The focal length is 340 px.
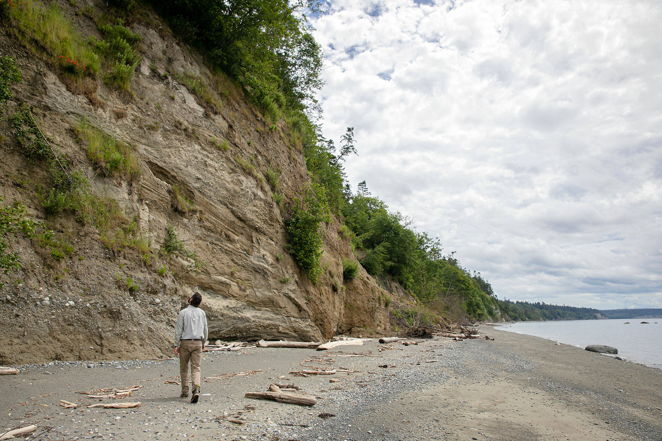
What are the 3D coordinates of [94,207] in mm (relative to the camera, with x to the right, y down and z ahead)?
(-6368, -339, 9031)

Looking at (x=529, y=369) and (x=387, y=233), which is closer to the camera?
(x=529, y=369)

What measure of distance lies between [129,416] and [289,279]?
9954 mm

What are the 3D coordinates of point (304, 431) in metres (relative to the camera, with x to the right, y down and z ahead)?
(-0.35, 2.82, 4.48)

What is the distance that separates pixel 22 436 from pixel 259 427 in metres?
2.51

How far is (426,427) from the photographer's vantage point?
204 inches

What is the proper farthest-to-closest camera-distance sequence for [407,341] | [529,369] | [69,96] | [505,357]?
[407,341] > [505,357] > [529,369] > [69,96]

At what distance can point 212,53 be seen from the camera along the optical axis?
1541 cm

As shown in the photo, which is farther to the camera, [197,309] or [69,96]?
[69,96]

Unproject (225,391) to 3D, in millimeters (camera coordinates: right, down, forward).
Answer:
(-1920, 3111, 6109)

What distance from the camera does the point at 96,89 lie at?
10484 mm

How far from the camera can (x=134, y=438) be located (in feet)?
12.3

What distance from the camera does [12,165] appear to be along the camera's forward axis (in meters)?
8.12

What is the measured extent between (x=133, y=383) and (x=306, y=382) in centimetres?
334

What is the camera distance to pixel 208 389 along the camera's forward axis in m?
6.18

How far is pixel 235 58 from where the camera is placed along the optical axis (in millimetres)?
15898

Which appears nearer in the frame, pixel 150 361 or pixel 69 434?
pixel 69 434

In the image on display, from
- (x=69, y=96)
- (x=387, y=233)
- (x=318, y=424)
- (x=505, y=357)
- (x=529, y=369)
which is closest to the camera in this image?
(x=318, y=424)

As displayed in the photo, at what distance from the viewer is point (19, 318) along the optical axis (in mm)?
6930

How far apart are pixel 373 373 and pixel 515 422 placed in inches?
142

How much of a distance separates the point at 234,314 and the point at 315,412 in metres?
7.27

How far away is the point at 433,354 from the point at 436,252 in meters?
35.7

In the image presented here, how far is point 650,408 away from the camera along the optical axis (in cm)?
771
